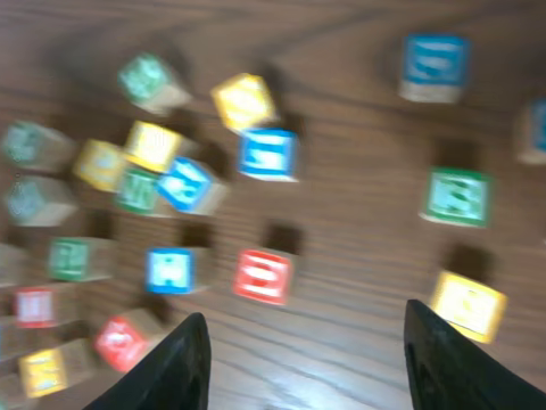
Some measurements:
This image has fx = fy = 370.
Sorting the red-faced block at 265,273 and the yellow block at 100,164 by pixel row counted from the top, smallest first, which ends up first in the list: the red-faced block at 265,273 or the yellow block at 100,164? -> The yellow block.
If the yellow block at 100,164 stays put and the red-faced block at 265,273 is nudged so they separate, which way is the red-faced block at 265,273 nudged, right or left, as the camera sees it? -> Right.
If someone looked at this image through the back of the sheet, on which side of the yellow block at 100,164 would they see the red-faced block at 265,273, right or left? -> Left.
